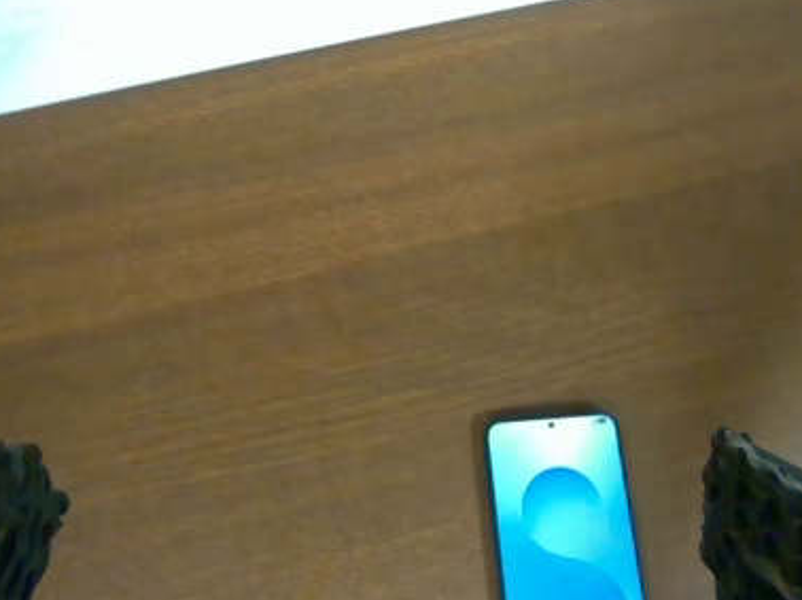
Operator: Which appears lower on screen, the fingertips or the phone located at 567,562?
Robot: the phone located at 567,562
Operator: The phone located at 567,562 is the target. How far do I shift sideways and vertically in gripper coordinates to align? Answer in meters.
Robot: 0.099 to the right; 0.247 down
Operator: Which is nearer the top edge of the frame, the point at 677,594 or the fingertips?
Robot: the fingertips
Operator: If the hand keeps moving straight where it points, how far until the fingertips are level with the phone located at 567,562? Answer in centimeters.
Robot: 18.3
